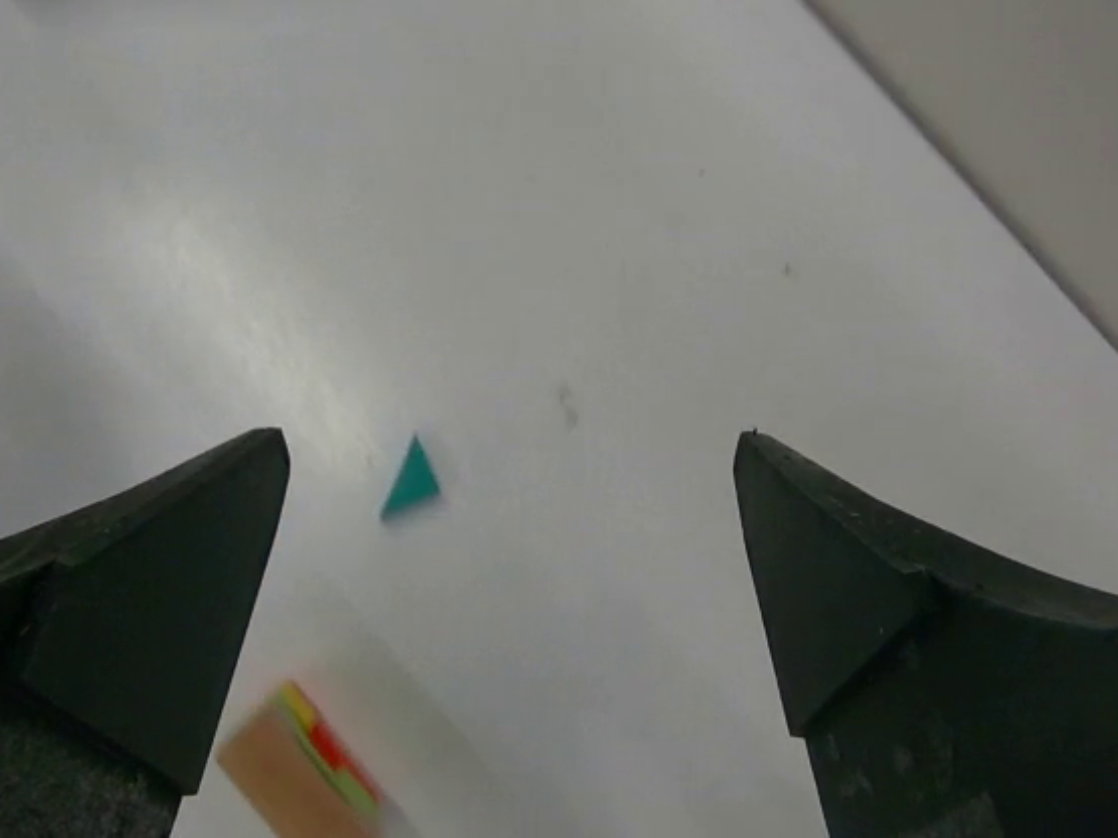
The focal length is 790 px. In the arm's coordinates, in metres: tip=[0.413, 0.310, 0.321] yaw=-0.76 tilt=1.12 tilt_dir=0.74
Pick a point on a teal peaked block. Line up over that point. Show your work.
Teal peaked block: at (413, 486)
Spot straight below the gripper: (449, 515)
Offset right in the picture ≈ -0.020 m
Offset up in the picture ≈ 0.015 m
Picture right, in the arm's axes = (cos(yaw), sin(yaw)) = (cos(-0.76), sin(-0.76)) = (0.725, -0.689)
Picture up, in the arm's axes = (-sin(yaw), cos(yaw)) = (0.689, 0.725)
Move = offset right × picture right + offset up × picture up = -0.020 × (0.725, -0.689) + 0.015 × (0.689, 0.725) = (-0.004, 0.025) m
Goal = tip + move = (0.413, 0.310) + (-0.004, 0.025) = (0.409, 0.335) m
Length of the move = √((-0.004)² + 0.025²) = 0.025 m
Lined up before the move (within 0.02 m)? 0.025 ≥ 0.02, so no
